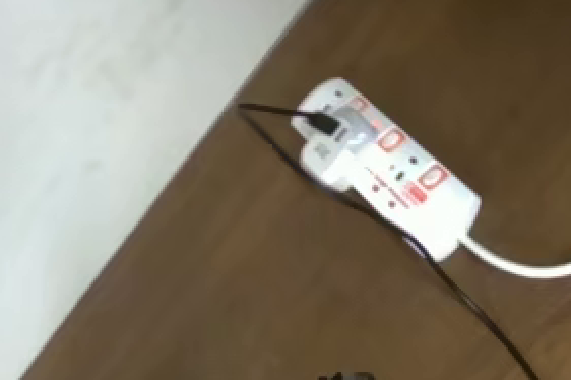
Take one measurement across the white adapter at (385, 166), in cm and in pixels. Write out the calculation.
True span ≈ 6.4 cm
Opposite edges: (361, 195), (410, 138)
Span in pixels = √((410 - 361)² + (195 - 138)²) = 75 px
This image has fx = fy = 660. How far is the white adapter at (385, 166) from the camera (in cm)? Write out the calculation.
Depth = focal length × true span / span in pixels = 660 × 6.4 / 75 = 56.3 cm
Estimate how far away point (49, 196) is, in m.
0.660
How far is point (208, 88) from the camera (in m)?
0.695
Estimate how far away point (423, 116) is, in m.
0.590
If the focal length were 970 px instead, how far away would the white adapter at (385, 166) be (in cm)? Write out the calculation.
Depth = focal length × true span / span in pixels = 970 × 6.4 / 75 = 82.8 cm
